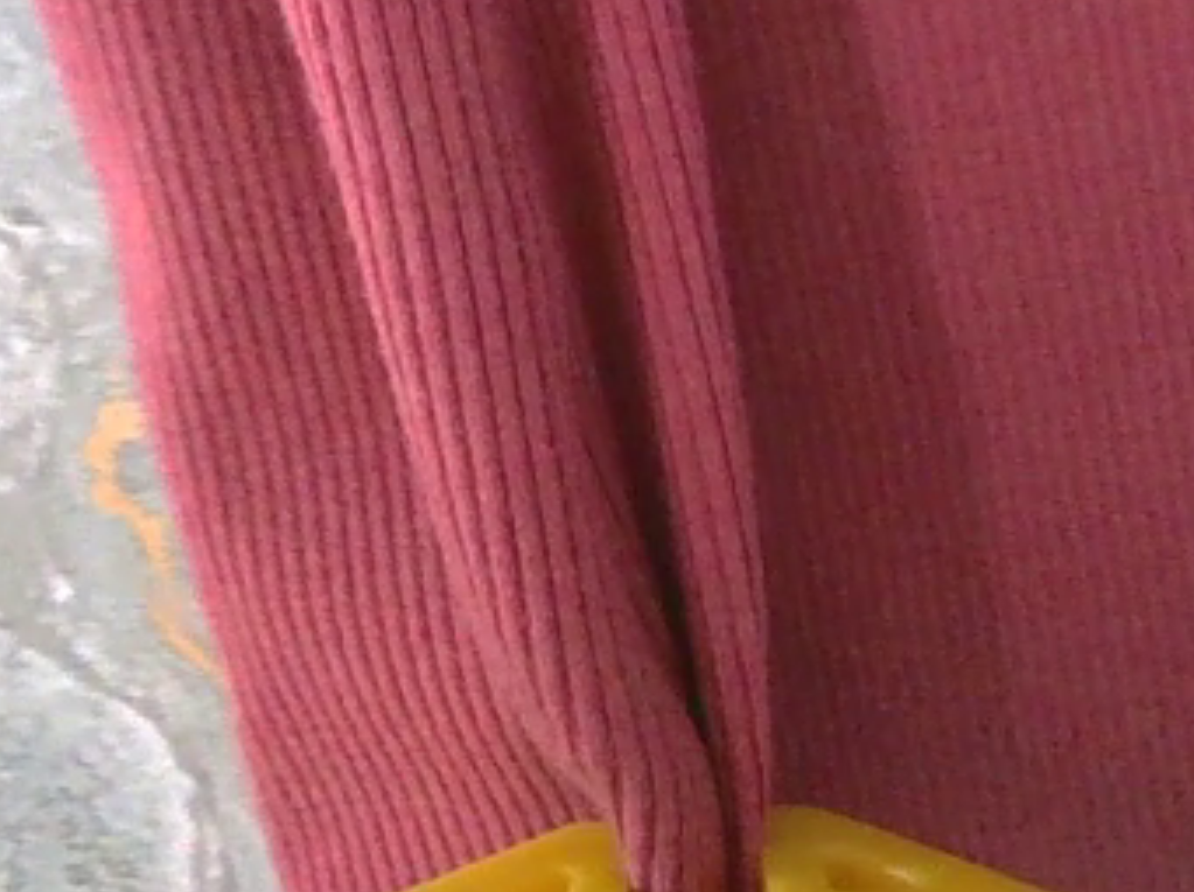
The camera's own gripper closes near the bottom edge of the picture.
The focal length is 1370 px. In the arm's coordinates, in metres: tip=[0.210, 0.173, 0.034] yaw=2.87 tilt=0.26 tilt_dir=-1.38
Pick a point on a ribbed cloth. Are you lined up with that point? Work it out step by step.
Ribbed cloth: at (947, 159)
Where the gripper would land: (699, 879)
Error right in the picture: about 0.017 m
Error up in the picture: about 0.047 m
Picture right, in the arm's axes = (cos(yaw), sin(yaw)) = (cos(2.87), sin(2.87)) = (-0.963, 0.268)
Picture up, in the arm's axes = (-sin(yaw), cos(yaw)) = (-0.268, -0.963)
Move = error right * picture right + error up * picture up = 0.017 * (-0.963, 0.268) + 0.047 * (-0.268, -0.963) = (-0.029, -0.041) m
Target = tip + move = (0.210, 0.173) + (-0.029, -0.041) = (0.181, 0.132) m
Length of the move = sqrt((-0.029)^2 + (-0.041)^2) = 0.050 m
Lined up (within 0.02 m)? 0.050 >= 0.02, so no
